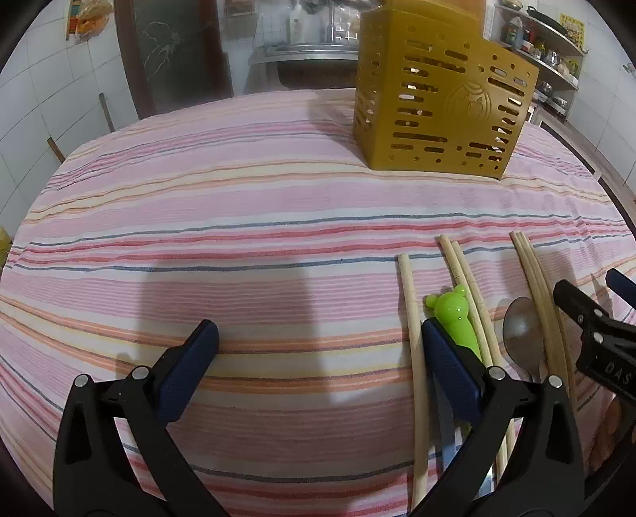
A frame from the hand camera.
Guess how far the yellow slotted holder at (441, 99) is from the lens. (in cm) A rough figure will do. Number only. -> 14
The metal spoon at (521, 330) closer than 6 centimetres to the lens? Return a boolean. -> false
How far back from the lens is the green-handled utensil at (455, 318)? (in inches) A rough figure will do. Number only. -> 4
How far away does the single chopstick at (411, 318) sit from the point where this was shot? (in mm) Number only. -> 111
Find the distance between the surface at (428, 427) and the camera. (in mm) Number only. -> 79
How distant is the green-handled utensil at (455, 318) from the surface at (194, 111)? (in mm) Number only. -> 372
